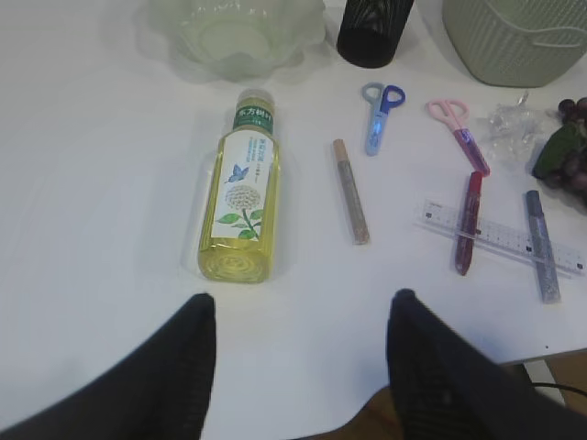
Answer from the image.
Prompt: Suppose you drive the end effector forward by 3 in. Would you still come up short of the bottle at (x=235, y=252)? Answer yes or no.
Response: Yes

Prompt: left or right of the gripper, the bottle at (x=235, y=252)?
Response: left

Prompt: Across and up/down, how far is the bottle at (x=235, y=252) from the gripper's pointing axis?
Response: Left 1.9 in, down 3.4 in

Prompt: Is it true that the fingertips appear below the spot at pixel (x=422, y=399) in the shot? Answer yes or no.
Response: No

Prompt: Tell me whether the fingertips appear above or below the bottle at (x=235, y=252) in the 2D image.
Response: Below

